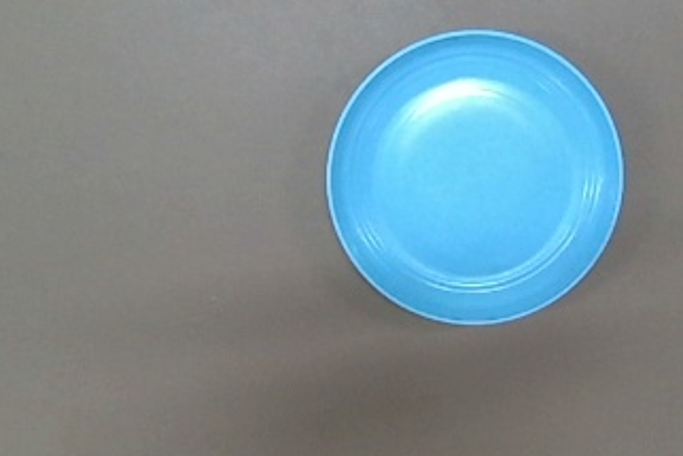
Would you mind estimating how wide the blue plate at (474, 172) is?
7.8 in.
